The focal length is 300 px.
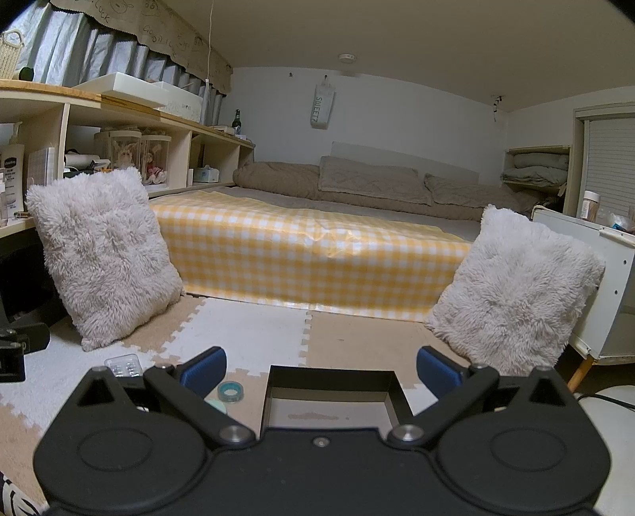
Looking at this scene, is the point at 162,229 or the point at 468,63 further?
the point at 468,63

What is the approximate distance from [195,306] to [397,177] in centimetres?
162.0

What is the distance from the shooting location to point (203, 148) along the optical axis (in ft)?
5.246

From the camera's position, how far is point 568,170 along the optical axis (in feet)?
4.080

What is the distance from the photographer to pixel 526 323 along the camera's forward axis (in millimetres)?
492

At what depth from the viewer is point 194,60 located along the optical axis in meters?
1.243

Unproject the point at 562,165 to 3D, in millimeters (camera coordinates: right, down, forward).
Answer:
(1461, -672, 1275)

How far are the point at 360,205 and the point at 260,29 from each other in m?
1.253

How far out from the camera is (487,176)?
6.624 feet

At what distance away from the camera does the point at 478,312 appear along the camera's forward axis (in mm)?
590

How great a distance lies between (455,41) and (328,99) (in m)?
1.000

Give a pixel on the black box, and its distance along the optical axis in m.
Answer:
(333, 393), 0.455 m

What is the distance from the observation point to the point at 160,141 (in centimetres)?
92.9

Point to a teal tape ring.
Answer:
(231, 392)

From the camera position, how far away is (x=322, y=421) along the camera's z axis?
0.412m

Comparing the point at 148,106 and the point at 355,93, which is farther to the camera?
the point at 355,93

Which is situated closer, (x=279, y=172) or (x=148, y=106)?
(x=148, y=106)

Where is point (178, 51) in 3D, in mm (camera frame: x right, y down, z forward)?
(-754, -1157, 1056)

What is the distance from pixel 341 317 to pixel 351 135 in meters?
1.645
